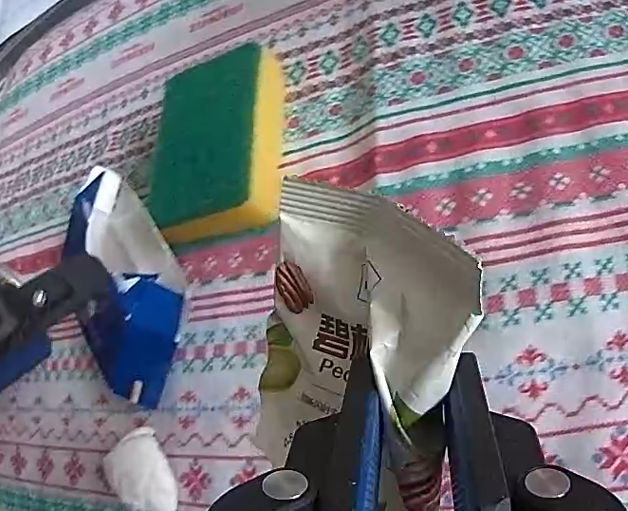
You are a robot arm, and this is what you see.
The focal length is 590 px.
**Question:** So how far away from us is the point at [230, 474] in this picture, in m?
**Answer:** Around 0.226 metres.

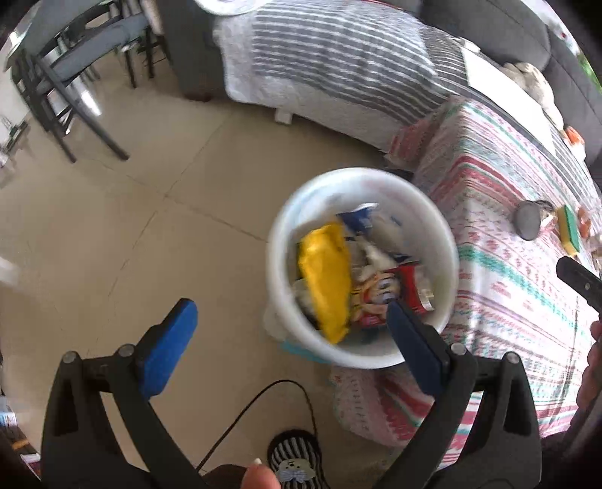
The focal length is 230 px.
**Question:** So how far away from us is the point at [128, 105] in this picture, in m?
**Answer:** Around 0.733 metres.

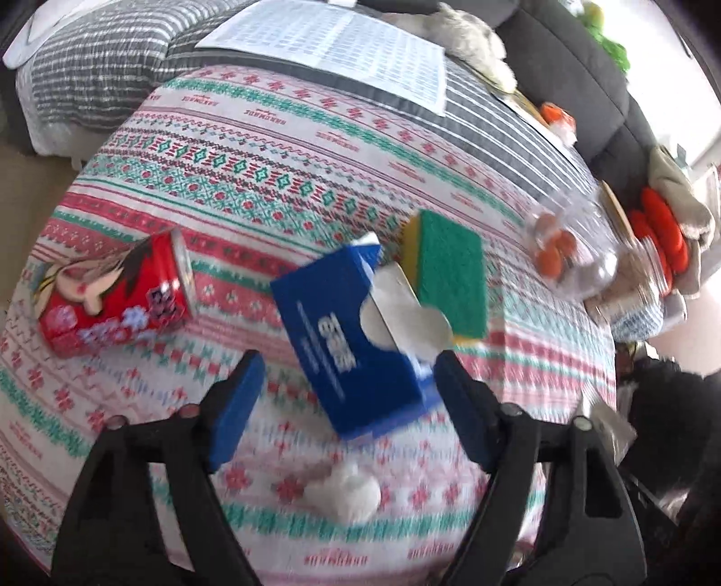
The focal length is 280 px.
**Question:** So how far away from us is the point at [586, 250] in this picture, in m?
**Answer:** Around 0.223 metres.

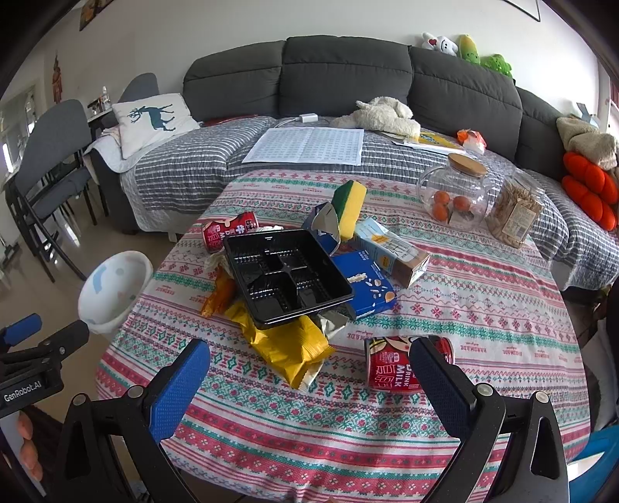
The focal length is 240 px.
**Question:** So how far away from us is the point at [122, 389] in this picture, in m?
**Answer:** Around 0.192 metres.

